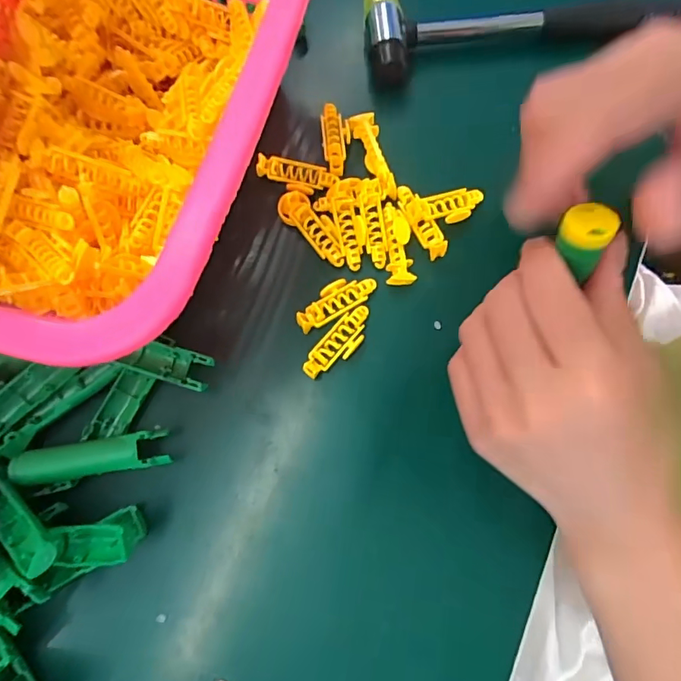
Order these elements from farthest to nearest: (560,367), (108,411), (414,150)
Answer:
(414,150) → (108,411) → (560,367)

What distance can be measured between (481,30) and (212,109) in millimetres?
183

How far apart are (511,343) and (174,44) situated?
262 millimetres

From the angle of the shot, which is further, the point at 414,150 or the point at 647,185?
the point at 414,150

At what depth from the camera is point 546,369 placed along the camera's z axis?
164 mm

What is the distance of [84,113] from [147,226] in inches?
3.81

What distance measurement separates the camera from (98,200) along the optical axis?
0.21 metres

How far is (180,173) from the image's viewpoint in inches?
8.05

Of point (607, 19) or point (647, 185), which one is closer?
point (647, 185)

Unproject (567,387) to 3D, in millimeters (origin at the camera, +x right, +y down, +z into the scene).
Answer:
(79, 16, 159)

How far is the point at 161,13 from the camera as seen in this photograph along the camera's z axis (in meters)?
0.26

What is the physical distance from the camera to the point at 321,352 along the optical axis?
9.74 inches

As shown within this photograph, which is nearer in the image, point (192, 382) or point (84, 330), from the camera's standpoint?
point (84, 330)

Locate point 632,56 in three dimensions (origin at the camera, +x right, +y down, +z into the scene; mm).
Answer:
(108, -105, 168)

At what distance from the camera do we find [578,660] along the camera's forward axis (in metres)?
0.31

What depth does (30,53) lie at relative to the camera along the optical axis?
0.23 meters

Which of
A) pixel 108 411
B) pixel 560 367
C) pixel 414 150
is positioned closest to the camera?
pixel 560 367

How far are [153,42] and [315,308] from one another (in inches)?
7.38

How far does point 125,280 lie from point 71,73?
0.466 feet

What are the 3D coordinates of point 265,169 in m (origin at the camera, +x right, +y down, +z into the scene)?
(-0.045, -0.103, 0.273)

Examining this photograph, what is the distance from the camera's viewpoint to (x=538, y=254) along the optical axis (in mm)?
190

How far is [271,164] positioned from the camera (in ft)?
0.89
